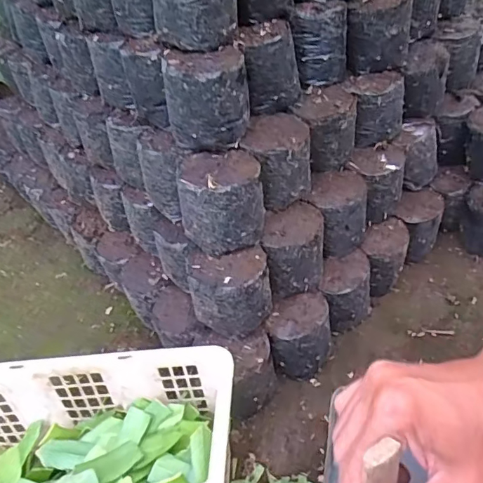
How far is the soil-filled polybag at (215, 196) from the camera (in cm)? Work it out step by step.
Opposite edges: (221, 153), (220, 255)
Real size ≈ 12.3 cm
Apparent size = √((221 − 220)² + (255 − 153)²) = 102 px
Focal length ≈ 480 px
Distance from the camera = focal length × real size ÷ apparent size = 480 × 12.3 ÷ 102 = 57.9 cm
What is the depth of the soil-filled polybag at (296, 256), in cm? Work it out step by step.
Opposite edges: (293, 203), (293, 295)
Real size ≈ 12.1 cm
Apparent size = 295 − 203 = 92 px
Distance from the camera = focal length × real size ÷ apparent size = 480 × 12.1 ÷ 92 = 63.1 cm
